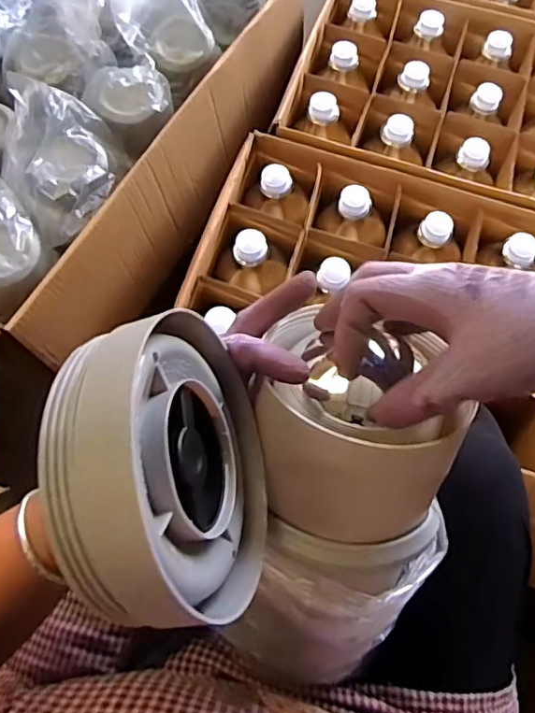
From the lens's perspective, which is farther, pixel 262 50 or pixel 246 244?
pixel 262 50

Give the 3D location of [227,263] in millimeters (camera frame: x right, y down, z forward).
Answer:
(-56, -135, 811)

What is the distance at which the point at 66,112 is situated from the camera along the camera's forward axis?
69.8cm

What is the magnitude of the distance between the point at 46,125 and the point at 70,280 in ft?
0.600

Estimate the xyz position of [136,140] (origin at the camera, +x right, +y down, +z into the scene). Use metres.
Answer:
(-0.179, -0.296, 0.765)

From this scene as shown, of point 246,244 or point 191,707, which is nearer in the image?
point 191,707

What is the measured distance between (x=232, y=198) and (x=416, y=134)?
0.989 ft

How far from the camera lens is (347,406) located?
358mm

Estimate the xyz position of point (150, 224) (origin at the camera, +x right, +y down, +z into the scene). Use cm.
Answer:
(-16.0, -18.2, 77.7)

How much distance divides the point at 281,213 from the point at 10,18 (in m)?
0.460

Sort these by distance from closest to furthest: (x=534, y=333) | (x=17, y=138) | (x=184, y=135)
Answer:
1. (x=534, y=333)
2. (x=17, y=138)
3. (x=184, y=135)

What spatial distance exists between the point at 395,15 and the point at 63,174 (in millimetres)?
617

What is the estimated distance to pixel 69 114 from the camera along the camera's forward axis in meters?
0.702

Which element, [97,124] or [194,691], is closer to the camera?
[194,691]

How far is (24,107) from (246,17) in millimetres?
383

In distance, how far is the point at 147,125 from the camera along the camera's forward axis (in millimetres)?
761

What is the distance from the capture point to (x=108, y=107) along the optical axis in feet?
2.480

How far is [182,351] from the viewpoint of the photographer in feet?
0.943

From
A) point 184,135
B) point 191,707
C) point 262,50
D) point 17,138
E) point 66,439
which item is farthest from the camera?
point 262,50

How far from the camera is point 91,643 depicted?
459mm

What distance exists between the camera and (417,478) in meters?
0.344

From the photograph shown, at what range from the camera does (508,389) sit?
0.265 m

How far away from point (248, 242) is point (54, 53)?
382mm
